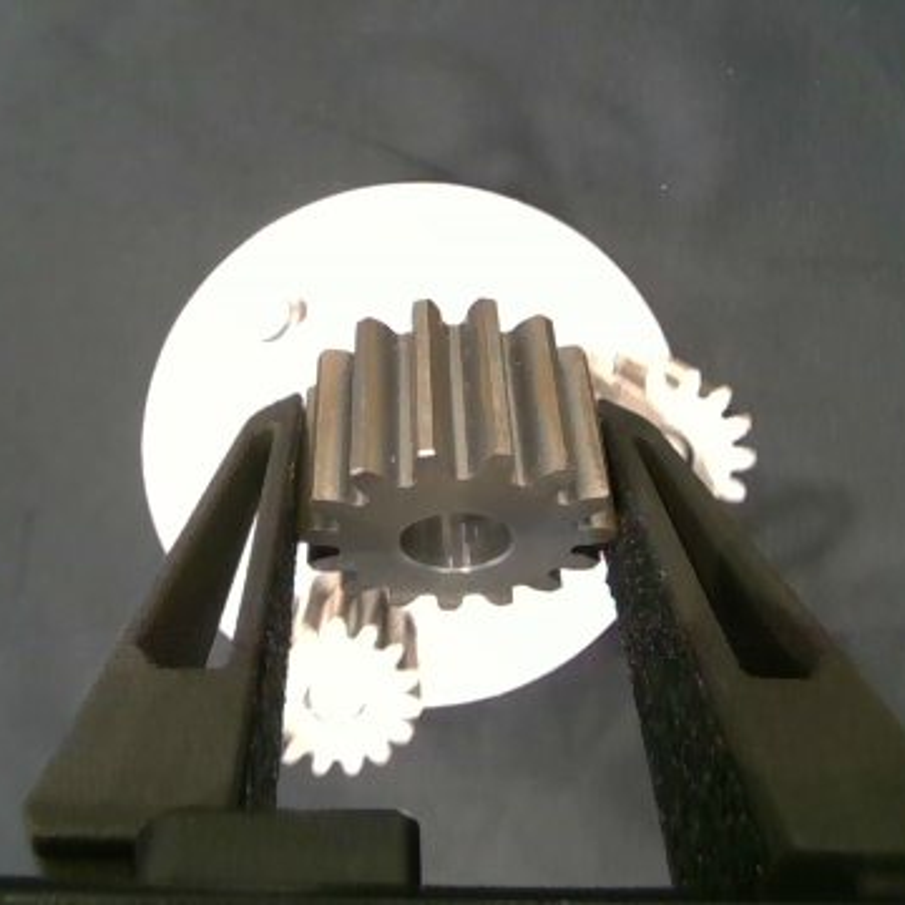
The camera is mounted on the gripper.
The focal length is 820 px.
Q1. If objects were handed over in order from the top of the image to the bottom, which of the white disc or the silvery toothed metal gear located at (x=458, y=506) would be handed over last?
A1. The silvery toothed metal gear

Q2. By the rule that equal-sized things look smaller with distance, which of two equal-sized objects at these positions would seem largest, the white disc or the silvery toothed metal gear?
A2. The silvery toothed metal gear

